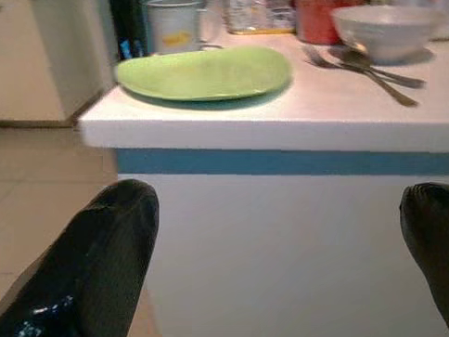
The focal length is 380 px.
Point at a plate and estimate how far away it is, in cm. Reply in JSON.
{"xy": [237, 72], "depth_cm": 51.7}
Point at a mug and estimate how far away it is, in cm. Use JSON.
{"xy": [173, 17], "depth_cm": 57.7}
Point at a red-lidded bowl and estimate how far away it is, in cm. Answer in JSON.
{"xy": [316, 29], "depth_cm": 64.0}
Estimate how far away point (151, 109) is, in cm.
41.0
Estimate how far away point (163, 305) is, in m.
0.571
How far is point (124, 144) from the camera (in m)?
0.397
